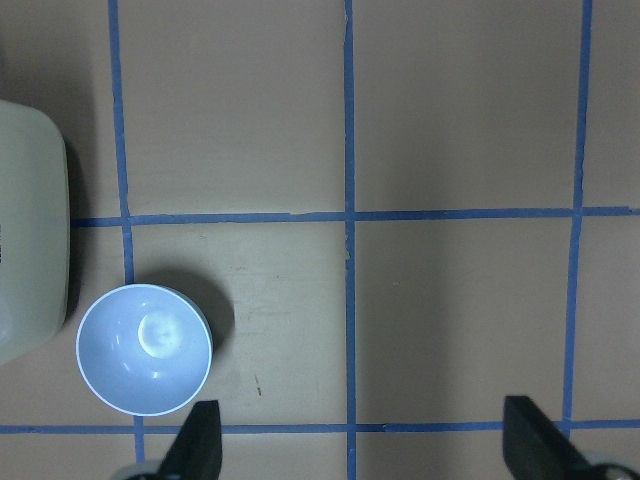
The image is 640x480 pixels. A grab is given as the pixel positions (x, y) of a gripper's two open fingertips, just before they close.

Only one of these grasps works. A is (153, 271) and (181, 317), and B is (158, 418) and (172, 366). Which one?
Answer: B

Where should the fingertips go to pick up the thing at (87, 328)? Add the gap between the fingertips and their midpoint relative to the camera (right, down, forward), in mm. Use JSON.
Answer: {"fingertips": [[72, 332], [140, 322]], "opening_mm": 73, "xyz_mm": [-224, 89, 480]}

